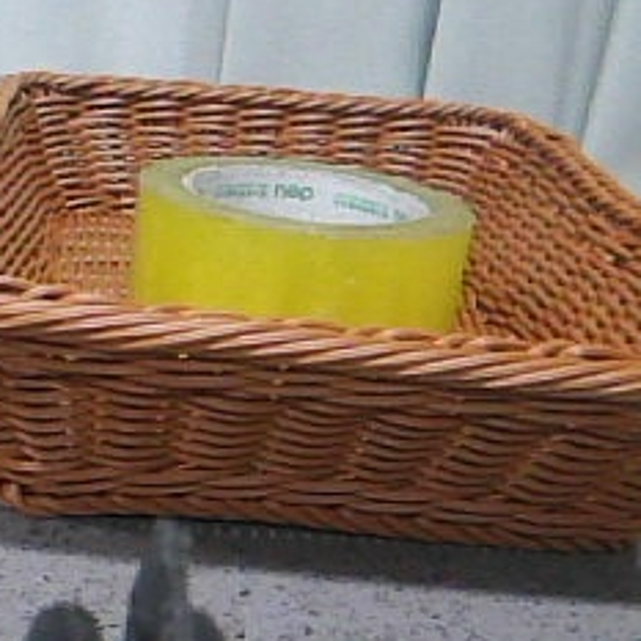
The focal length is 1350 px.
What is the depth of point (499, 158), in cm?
58.8
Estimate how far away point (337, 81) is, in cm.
76.1
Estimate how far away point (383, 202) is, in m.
0.470
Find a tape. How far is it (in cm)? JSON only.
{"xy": [265, 237], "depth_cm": 39.9}
